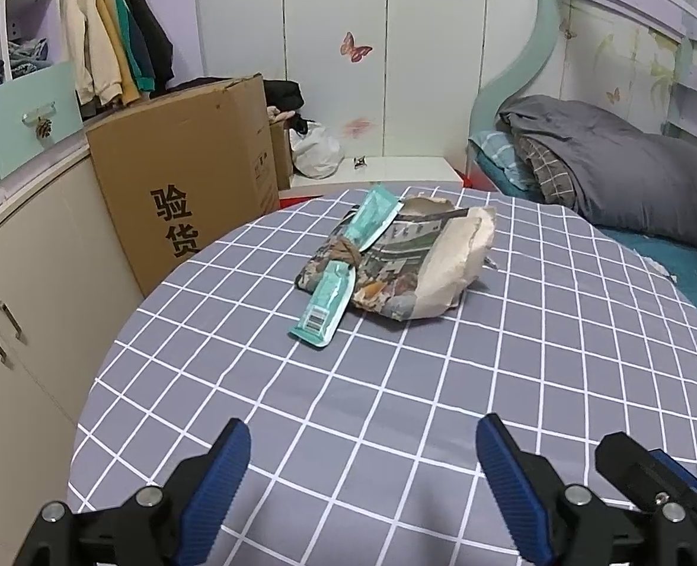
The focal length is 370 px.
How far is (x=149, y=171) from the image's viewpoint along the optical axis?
0.820 metres

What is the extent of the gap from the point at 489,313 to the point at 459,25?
1441 mm

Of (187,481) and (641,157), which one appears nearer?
(187,481)

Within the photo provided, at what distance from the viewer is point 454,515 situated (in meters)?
0.148

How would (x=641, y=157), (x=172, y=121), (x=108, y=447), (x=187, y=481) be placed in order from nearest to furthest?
(x=187, y=481) → (x=108, y=447) → (x=172, y=121) → (x=641, y=157)

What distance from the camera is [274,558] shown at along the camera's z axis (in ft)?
0.440

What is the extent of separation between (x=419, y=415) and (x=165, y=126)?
0.871 meters

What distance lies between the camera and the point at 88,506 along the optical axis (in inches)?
5.74

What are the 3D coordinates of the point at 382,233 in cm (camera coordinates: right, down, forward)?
(2.8, -4.1, 30.1)

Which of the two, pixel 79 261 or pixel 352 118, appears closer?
pixel 79 261

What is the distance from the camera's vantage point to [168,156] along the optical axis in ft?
2.626

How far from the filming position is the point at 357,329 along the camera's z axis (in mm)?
257

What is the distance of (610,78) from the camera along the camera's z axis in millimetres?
1181

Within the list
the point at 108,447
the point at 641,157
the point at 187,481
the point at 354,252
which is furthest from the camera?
the point at 641,157

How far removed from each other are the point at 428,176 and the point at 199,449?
1312 millimetres

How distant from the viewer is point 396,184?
4.258 feet

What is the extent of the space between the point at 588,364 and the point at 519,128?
4.039ft

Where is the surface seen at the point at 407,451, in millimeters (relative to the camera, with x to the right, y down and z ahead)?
(32, 90, 180)

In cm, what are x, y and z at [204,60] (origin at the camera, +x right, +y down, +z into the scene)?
(-59.3, -93.7, 122.1)

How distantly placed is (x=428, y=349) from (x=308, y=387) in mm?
83

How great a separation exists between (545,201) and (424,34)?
2.732ft

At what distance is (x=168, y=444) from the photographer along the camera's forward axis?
18.6cm

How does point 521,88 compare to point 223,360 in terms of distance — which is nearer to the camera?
point 223,360
